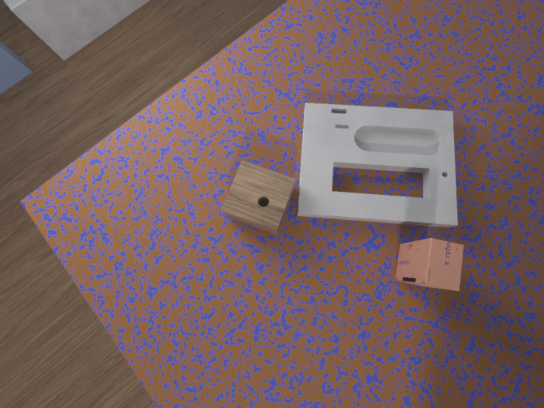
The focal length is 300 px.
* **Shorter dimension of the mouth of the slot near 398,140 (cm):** 3.7
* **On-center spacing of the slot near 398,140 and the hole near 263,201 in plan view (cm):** 19.8
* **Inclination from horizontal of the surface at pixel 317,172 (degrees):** 0
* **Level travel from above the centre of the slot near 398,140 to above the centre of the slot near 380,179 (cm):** 6.1
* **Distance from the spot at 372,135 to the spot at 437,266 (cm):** 19.5
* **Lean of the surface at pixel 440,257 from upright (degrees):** 90
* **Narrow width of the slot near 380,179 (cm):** 4.0
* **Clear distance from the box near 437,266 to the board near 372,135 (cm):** 2.7
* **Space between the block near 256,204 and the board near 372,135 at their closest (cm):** 0.6
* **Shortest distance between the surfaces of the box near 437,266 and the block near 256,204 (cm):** 15.4
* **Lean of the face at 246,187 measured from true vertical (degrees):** 90
